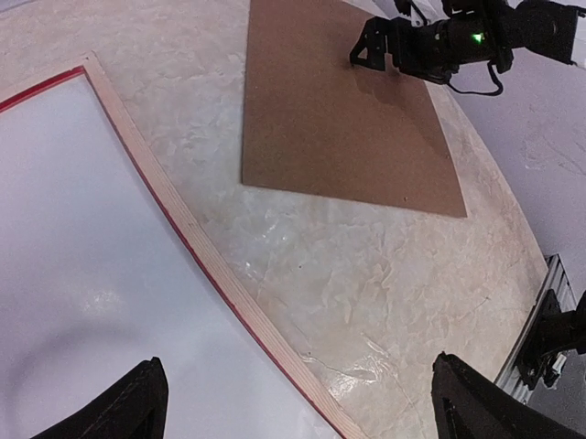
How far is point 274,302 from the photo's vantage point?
25.3 cm

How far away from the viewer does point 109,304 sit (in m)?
0.20

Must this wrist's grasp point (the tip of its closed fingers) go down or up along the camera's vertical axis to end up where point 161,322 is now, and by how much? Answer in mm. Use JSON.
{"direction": "down", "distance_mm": 23}

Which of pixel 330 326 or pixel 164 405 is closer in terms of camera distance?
pixel 164 405

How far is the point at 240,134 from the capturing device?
296mm

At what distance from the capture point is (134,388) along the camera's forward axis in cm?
7.4

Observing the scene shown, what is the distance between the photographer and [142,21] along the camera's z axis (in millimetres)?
299

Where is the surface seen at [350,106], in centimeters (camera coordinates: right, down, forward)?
(6.9, -13.9, 37.5)

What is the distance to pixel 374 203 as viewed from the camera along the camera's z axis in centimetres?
33.3

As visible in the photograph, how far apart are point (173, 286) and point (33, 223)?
12.4cm

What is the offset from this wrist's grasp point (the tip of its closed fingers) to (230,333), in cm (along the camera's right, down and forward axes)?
(-4.9, 3.4, 13.5)

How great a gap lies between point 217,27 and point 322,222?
26.8 centimetres

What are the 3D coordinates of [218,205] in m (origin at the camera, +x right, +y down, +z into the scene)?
(-0.062, -0.012, 0.263)

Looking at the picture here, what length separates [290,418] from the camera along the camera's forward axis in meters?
0.22

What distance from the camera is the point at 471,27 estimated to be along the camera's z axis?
0.26 metres

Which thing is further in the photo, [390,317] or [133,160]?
[390,317]

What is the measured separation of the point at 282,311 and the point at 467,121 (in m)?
0.48

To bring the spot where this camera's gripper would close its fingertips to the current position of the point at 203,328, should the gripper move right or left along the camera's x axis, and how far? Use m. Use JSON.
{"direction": "left", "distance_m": 0.067}

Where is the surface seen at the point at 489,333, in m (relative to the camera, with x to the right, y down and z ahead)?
(0.252, 0.146, 0.347)

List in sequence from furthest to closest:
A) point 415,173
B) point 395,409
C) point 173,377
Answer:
point 415,173, point 395,409, point 173,377

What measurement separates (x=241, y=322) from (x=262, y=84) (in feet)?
0.80

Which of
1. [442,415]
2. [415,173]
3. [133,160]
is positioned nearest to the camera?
[442,415]

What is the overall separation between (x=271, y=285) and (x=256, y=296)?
0.051 feet

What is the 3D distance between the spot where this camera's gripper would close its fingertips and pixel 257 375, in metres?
0.15

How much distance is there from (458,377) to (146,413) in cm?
9.3

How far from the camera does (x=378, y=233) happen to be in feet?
1.06

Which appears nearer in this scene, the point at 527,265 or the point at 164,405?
the point at 164,405
